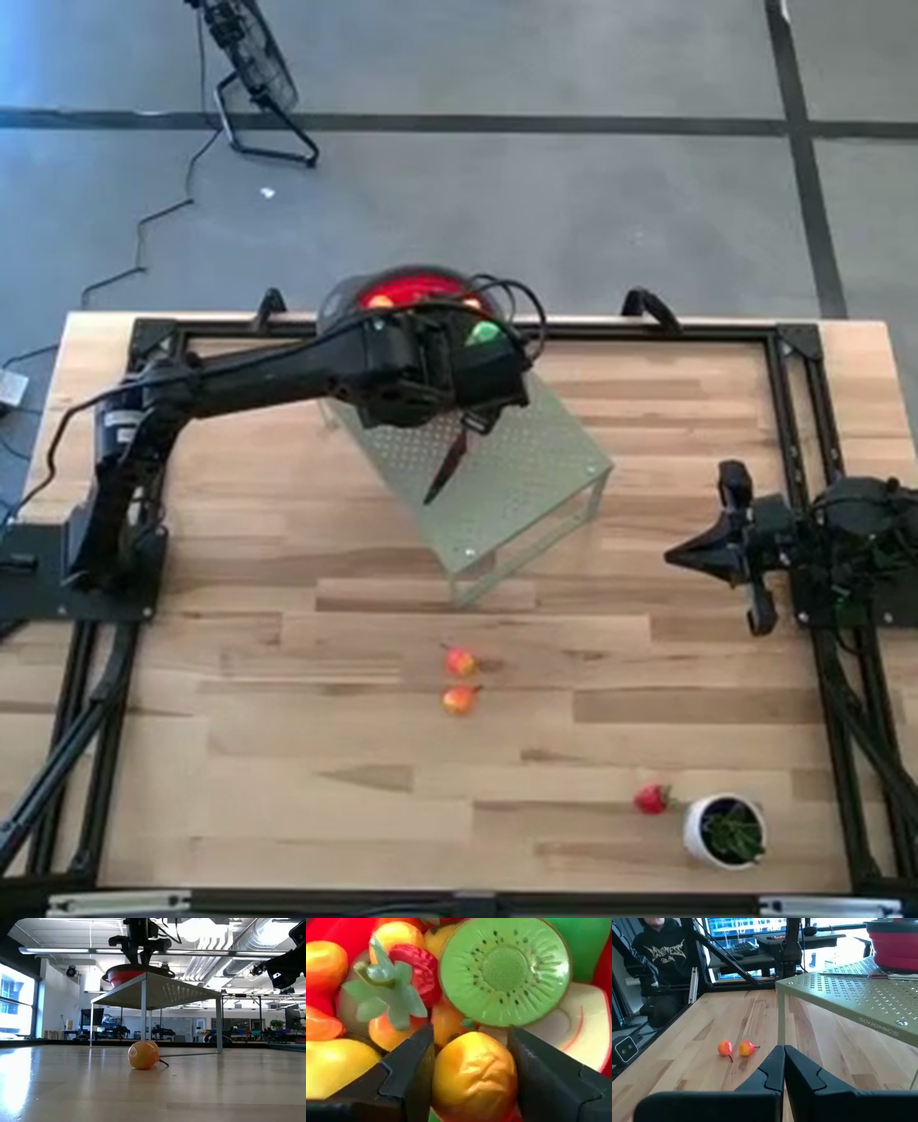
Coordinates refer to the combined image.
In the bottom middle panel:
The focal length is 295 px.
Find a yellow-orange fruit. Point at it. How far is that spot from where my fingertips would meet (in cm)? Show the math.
Where the fingertips would meet: pixel (469, 1043), depth ≈ 11.0 cm
Yellow-orange fruit: pixel (474, 1080), depth ≈ 8.4 cm
Forward = object depth - fingertip depth = 8.4 - 11.0 = -2.6 cm
Right of the fingertips ≈ -0.1 cm
Down from the fingertips ≈ 0.6 cm
Straight-line distance = √(forward² + right² + down²) = √((-2.6)² + (-0.1)² + 0.6²) = 2.7 cm
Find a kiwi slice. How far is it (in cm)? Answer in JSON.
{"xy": [507, 963], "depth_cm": 11.4}
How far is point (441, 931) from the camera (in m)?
0.15
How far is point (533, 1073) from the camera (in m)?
0.08
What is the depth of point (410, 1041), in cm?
8.9
